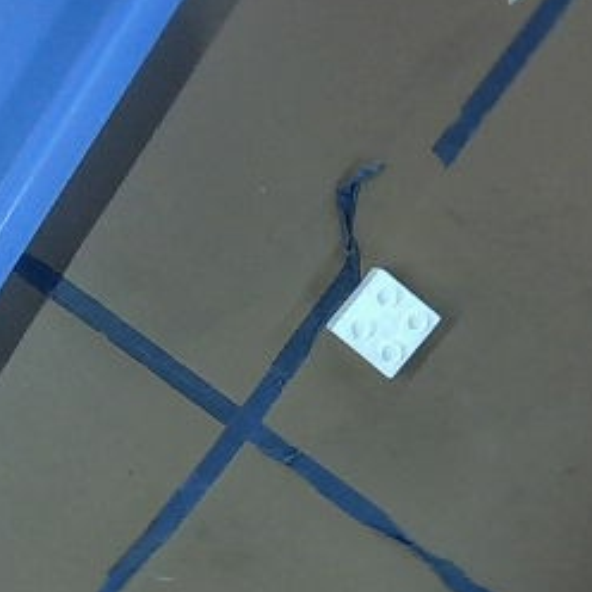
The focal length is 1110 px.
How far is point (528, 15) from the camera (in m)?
0.444
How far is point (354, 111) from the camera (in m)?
0.449
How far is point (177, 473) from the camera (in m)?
0.469
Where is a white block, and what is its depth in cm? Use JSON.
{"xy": [383, 321], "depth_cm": 44.1}
